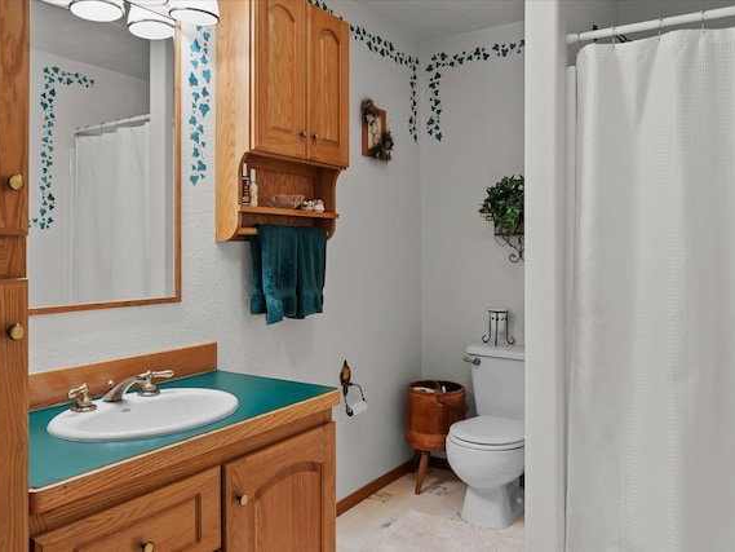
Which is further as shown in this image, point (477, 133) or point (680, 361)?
point (477, 133)

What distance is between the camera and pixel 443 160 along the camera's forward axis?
3722mm

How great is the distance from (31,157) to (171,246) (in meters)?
0.53

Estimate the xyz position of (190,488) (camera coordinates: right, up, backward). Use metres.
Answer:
(-0.41, -0.49, -1.51)

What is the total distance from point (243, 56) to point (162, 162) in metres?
0.46

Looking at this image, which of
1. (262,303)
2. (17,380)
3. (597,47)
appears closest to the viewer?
(17,380)

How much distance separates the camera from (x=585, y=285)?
2049mm

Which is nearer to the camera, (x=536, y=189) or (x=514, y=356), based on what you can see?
(x=536, y=189)

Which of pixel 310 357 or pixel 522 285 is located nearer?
pixel 310 357

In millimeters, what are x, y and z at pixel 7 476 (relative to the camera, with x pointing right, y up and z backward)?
(-577, -321, -1050)

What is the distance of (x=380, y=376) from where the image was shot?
344 centimetres

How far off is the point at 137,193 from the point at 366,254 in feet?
4.60

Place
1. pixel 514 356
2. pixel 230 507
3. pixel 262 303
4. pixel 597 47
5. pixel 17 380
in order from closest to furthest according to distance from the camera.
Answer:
pixel 17 380
pixel 230 507
pixel 597 47
pixel 262 303
pixel 514 356

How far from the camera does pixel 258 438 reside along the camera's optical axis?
5.68 ft

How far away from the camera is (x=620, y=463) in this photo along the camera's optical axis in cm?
200

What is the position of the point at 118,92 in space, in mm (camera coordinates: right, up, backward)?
(-787, 579, -2065)

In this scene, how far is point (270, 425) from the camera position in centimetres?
173

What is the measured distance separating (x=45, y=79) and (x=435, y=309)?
2.43m

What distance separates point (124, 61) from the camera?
82.2 inches

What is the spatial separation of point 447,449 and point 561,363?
110cm

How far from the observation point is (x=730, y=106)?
5.99ft

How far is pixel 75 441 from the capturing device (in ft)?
4.85

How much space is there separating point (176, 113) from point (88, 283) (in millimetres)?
655
